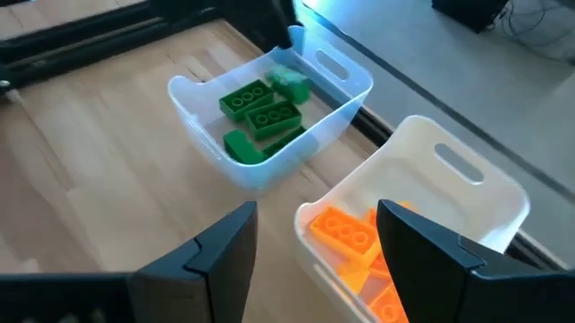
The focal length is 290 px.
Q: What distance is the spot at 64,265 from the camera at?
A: The depth is 262 mm.
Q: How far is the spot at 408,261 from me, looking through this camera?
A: I'd say 82 mm.
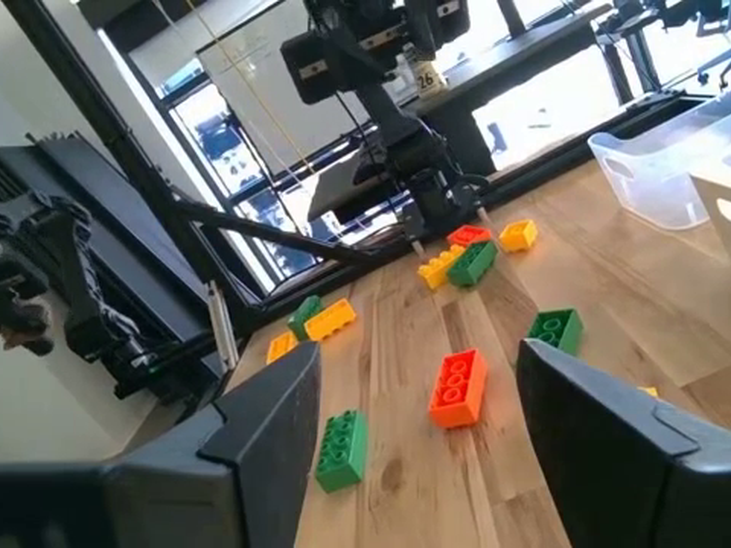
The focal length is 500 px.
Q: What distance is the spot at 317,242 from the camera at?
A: The depth is 779 mm.
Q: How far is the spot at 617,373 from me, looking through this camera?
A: I'd say 332 mm.
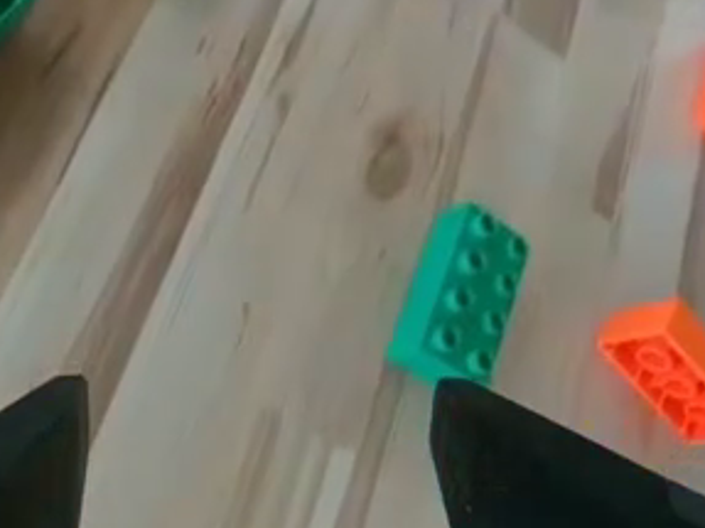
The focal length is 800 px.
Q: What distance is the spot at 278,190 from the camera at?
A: The depth is 290 mm.
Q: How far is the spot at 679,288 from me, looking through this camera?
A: I'd say 395 mm.
